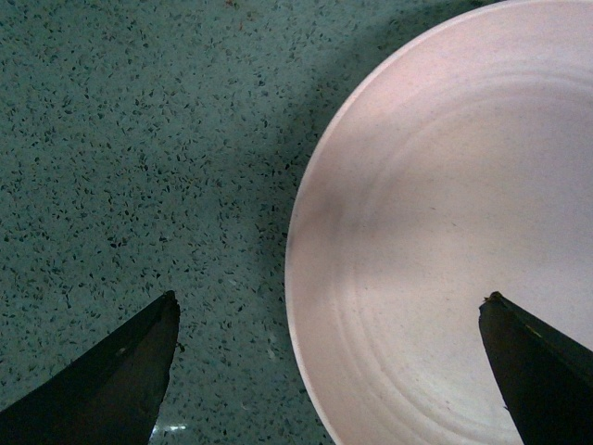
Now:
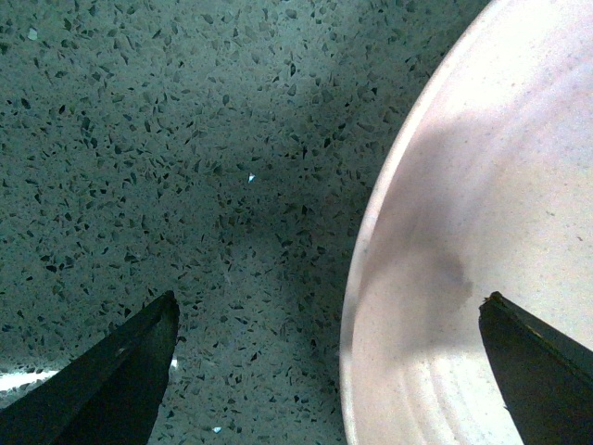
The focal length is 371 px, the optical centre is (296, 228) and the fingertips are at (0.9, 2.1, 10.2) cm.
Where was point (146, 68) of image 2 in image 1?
[179, 124]
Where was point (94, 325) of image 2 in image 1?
[136, 284]
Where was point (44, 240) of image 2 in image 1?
[110, 227]
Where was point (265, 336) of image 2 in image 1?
[248, 294]
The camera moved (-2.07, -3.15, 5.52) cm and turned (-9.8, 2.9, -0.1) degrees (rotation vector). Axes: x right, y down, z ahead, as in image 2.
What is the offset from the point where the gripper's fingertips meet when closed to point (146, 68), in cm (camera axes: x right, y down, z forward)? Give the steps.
In image 1: (179, 124)
Lens distortion: small, but there's too little parallax to triangulate reliably
Depth ≈ 9.7 cm
Right of the camera = (x - centre x) × depth / focal length = (146 - 296) × 9.7 / 371 = -3.9 cm
Down from the camera = (y - centre y) × depth / focal length = (68 - 228) × 9.7 / 371 = -4.2 cm
Offset = (right, down, depth) - fingertips = (-3.9, -4.2, 9.7) - (0.9, 2.1, 10.2) = (-4.8, -6.3, -0.5) cm
Would the fingertips close on that exact spot? no
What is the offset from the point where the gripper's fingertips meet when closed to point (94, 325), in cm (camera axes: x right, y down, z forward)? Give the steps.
In image 1: (136, 284)
Lens distortion: small
Corrected for the turn = (136, 284) rotated by (9.8, -2.9, 0.1) degrees = (115, 220)
Disparity in y = 220 - 325 = -105 px
Pixels from centre = 220 - 228 = -8 px
Depth = (focal length × move down - pixels from centre × move ahead) / disparity = (371 × (-3.15) - (-8) × 5.52) / (-105) = (-1168.65 - (-44.16)) / (-105) = -1124.49 / (-105) = 10.7 cm
Right of the camera = (x - centre x) × depth / focal length = (94 - 296) × 10.7 / 371 = -5.8 cm
Down from the camera = (y - centre y) × depth / focal length = (325 - 228) × 10.7 / 371 = 2.8 cm
Offset = (right, down, depth) - fingertips = (-5.8, 2.8, 10.7) - (0.9, 2.1, 10.2) = (-6.7, 0.7, 0.5) cm
Would the fingertips close on that exact spot? no
